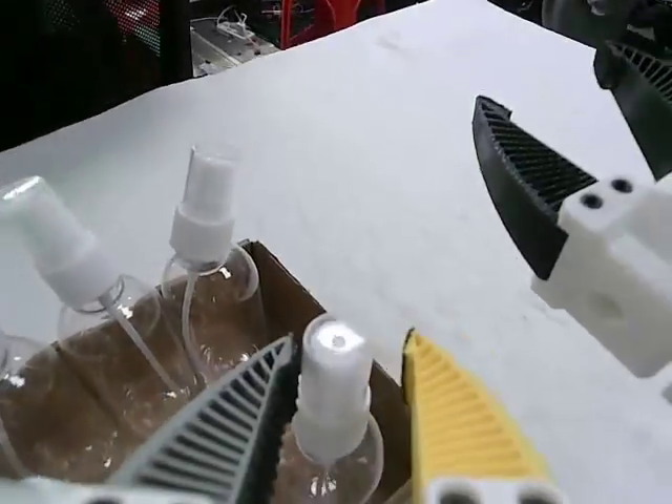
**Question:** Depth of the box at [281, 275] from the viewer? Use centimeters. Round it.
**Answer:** It's roughly 26 cm from the lens.

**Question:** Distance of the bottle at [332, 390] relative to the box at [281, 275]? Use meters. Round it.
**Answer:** Looks like 0.15 m.

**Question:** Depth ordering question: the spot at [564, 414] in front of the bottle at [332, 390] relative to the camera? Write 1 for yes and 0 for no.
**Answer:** 0

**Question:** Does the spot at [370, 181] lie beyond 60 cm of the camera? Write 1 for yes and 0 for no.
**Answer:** 0

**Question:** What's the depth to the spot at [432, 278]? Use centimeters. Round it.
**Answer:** The spot at [432, 278] sits about 32 cm away.

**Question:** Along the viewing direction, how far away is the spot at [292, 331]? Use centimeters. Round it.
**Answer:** Maybe 28 cm.

